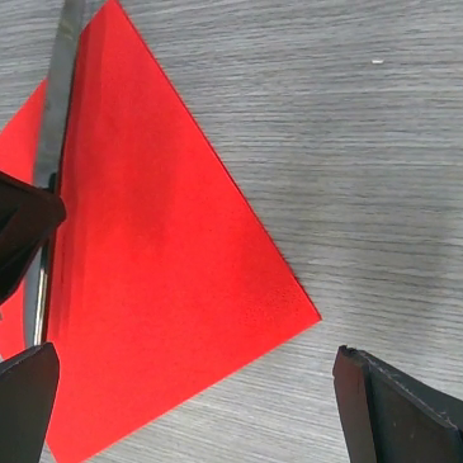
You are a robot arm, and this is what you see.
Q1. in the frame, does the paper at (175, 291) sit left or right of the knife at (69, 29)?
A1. right

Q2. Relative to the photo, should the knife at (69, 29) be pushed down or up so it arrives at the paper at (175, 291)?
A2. down

